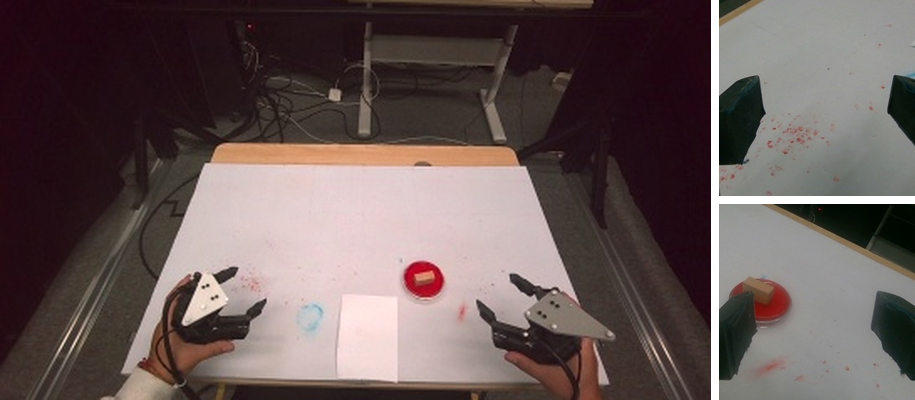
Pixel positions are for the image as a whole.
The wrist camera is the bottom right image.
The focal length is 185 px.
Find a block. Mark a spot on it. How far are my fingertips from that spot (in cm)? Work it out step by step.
Where the fingertips would meet: at (813, 308), depth ≈ 11.2 cm
Block: at (758, 290), depth ≈ 21.5 cm
Forward = object depth − fingertip depth = 21.5 − 11.2 = 10.3 cm
Right of the fingertips ≈ -5.6 cm
Down from the fingertips ≈ -1.6 cm
Total distance = √(forward² + right² + down²) = √(10.3² + (-5.6)² + (-1.6)²) = 11.8 cm
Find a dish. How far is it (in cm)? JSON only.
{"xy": [777, 305], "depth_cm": 23.5}
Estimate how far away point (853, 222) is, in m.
1.676
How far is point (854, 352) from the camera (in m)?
0.229
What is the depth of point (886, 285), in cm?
37.9
